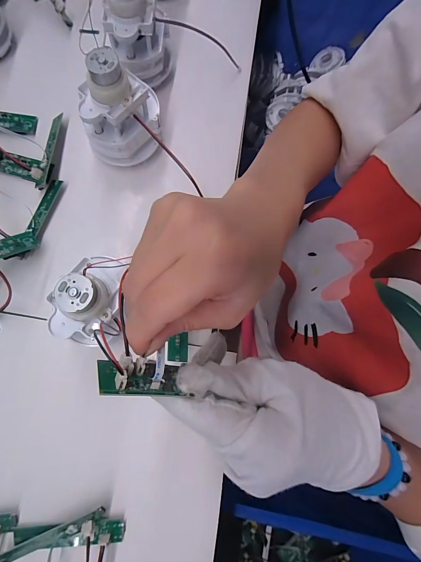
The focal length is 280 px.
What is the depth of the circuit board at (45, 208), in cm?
26.3
